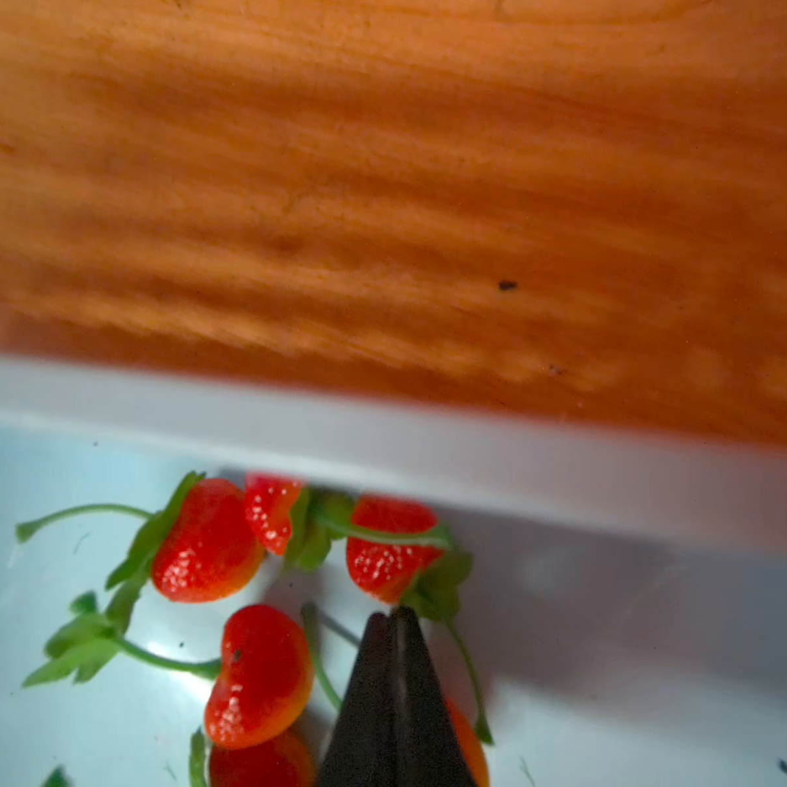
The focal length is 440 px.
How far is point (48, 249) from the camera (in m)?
0.140
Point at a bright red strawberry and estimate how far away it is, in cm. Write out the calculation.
Position in the image: (208, 559)
Edges: (173, 527), (256, 570)
Apparent span = √((256 - 173)² + (570 - 527)²) = 93 px
True span ≈ 2.2 cm
Distance = focal length · true span / apparent span = 440 · 2.2 / 93 = 10.4 cm
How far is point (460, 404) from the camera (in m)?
0.110
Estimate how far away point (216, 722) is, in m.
0.098
